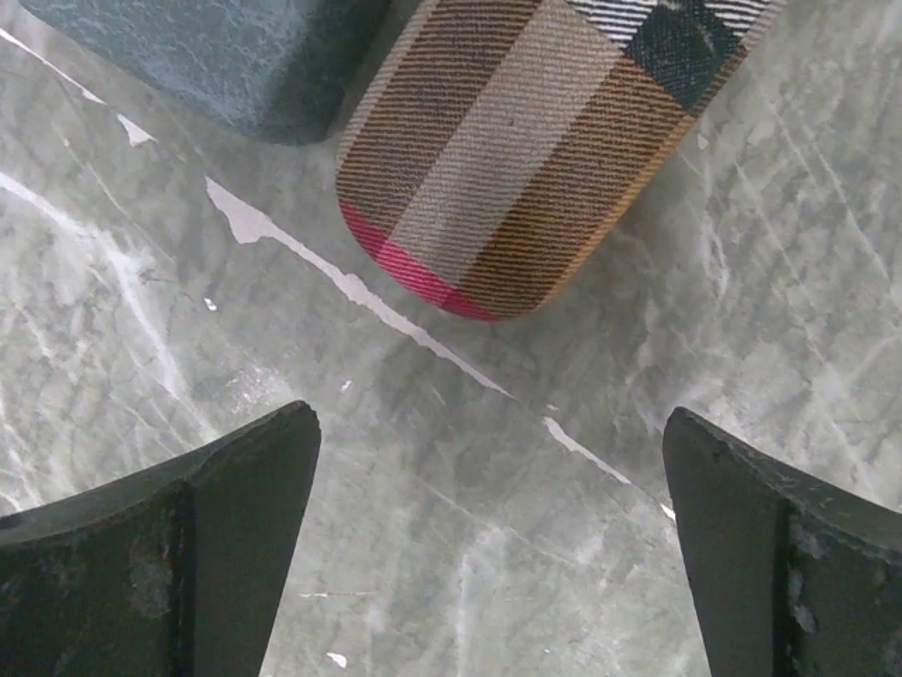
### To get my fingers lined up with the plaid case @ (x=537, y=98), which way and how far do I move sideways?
right by 0.011 metres

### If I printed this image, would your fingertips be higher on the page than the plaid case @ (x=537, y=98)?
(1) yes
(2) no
2

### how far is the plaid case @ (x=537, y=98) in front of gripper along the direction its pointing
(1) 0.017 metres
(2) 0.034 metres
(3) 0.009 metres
2

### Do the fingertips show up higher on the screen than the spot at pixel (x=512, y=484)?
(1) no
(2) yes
2

